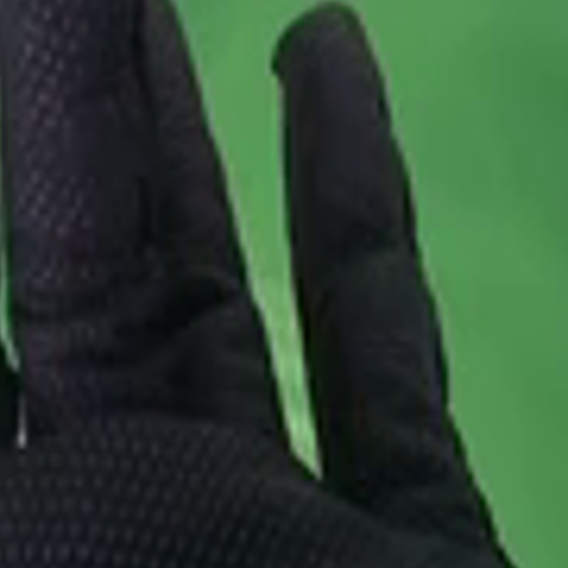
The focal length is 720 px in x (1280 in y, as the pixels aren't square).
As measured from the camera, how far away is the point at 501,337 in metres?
1.119

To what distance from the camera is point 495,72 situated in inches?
43.28

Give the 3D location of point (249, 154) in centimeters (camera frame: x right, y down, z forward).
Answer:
(-5.9, -11.9, 115.5)

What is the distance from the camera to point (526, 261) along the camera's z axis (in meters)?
1.112

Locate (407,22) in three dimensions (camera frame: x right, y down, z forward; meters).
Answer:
(0.182, -0.225, 1.106)

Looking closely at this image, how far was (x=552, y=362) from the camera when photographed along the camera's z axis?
1114mm

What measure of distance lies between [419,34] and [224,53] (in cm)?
30.4

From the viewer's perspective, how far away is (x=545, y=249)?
1.109 m

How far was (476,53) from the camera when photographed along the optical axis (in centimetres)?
110.0

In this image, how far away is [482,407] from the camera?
1.124m

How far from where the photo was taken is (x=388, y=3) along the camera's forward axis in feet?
3.639

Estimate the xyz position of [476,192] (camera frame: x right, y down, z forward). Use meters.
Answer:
(0.279, -0.079, 1.112)

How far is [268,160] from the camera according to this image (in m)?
1.153
